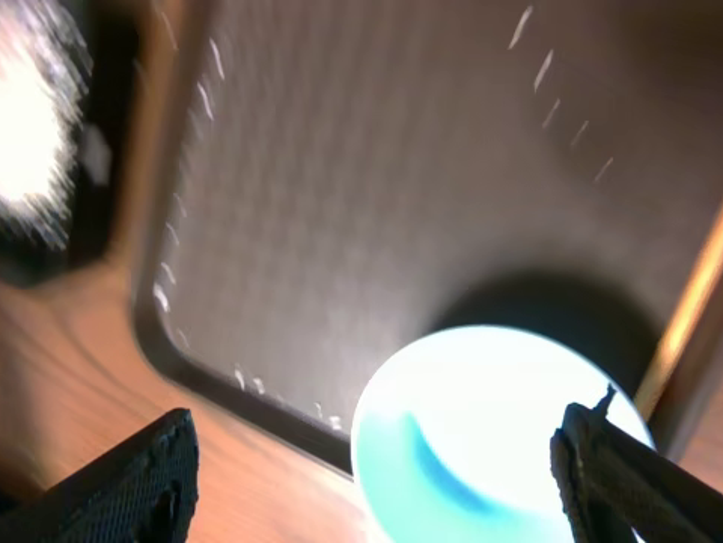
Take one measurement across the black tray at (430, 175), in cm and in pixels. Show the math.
True span ≈ 29.2 cm
Edges: (151, 235), (704, 235)
Span in pixels = 704 − 151 = 553 px
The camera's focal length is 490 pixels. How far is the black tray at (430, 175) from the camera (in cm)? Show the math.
Distance from the camera = focal length × true span / span in pixels = 490 × 29.2 / 553 = 25.9 cm
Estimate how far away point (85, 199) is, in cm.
32.0
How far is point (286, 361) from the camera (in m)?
0.280
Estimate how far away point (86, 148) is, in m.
0.314
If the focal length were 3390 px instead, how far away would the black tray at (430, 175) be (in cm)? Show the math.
Distance from the camera = focal length × true span / span in pixels = 3390 × 29.2 / 553 = 179.0 cm
